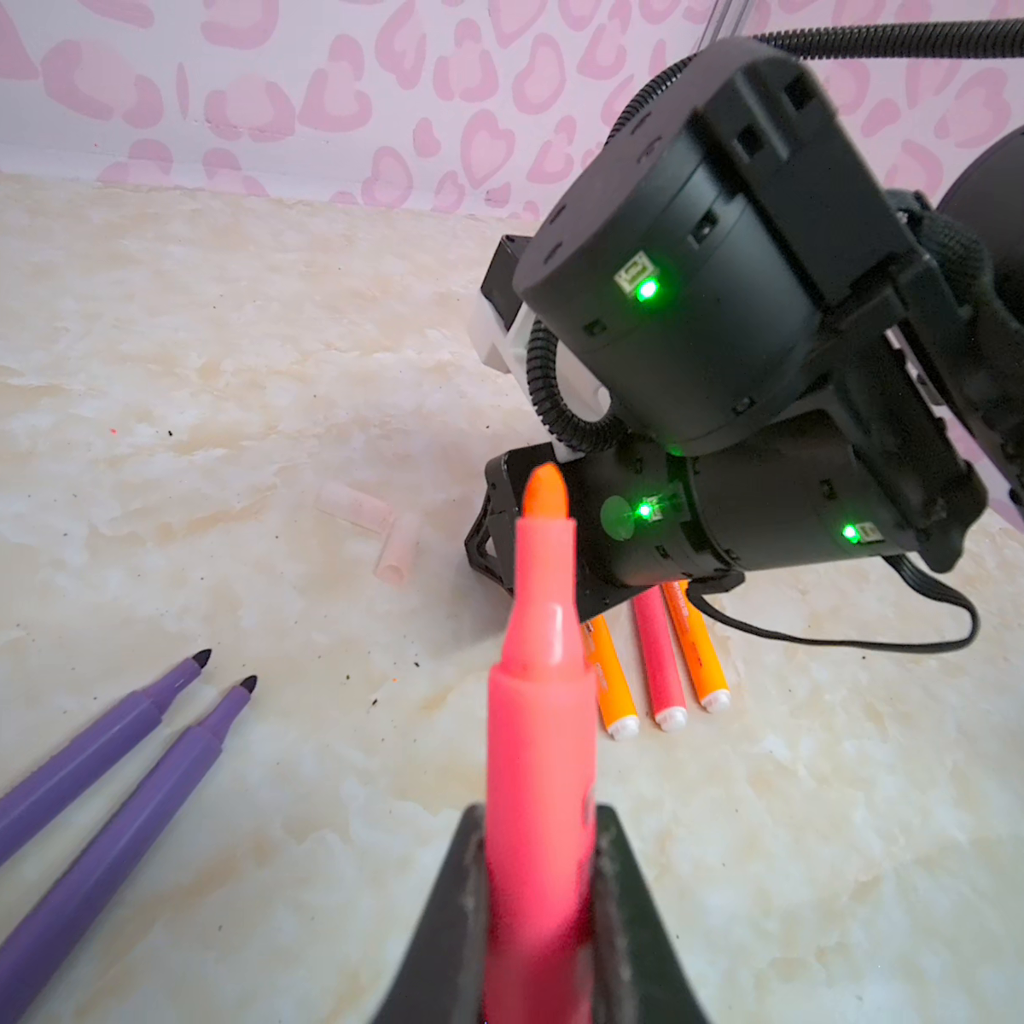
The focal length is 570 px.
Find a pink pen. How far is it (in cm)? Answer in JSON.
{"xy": [554, 823], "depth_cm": 6.3}
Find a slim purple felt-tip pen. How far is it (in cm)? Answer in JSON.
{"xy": [14, 826], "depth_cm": 17.0}
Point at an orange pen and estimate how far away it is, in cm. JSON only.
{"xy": [707, 677], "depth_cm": 29.1}
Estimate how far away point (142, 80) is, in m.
0.449
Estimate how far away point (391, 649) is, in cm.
25.8
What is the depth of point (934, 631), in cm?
40.3
